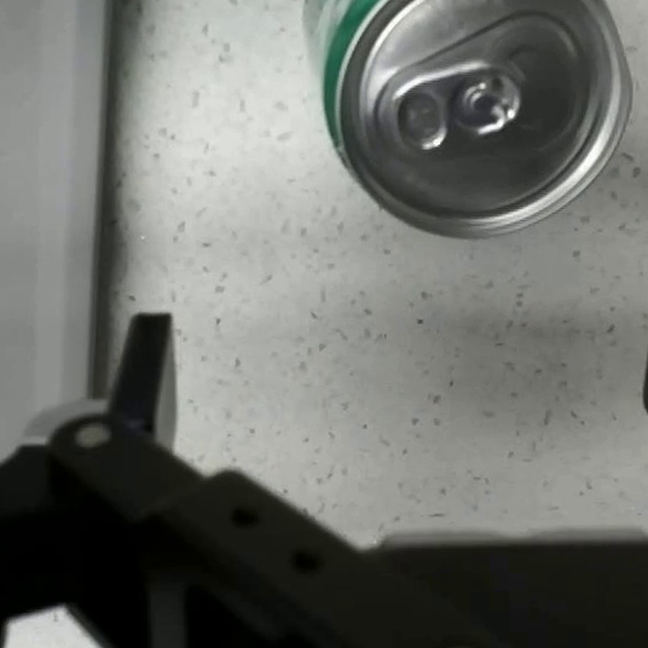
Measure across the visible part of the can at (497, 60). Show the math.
Physical span ≈ 5.4 cm
Endpoints: (324, 102), (617, 32)
Span in the image = √((617 − 324)² + (102 − 32)²) = 301 px
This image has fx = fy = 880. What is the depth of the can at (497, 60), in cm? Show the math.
Depth = focal length × physical span ÷ span in the image = 880 × 5.4 ÷ 301 = 15.8 cm
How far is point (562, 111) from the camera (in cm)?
16.4
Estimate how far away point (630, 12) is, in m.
0.261
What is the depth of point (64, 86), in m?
0.255
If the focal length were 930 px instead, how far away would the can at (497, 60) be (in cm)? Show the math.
Depth = focal length × physical span ÷ span in the image = 930 × 5.4 ÷ 301 = 16.7 cm
